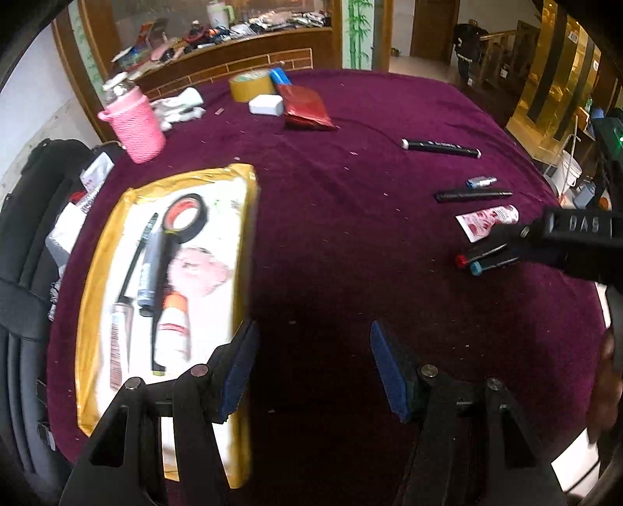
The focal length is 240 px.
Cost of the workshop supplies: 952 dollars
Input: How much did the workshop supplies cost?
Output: The workshop supplies cost 952 dollars.
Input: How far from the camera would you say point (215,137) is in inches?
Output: I'd estimate 13.6 inches.
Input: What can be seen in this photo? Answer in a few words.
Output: Cloth-covered table, markers, tape rolls, tubes, a bottle, a tray, a chair and gripper jaws
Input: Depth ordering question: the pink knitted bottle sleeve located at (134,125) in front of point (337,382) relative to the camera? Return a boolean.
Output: False
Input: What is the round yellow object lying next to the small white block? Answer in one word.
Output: Tape
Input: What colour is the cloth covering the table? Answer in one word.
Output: Purple
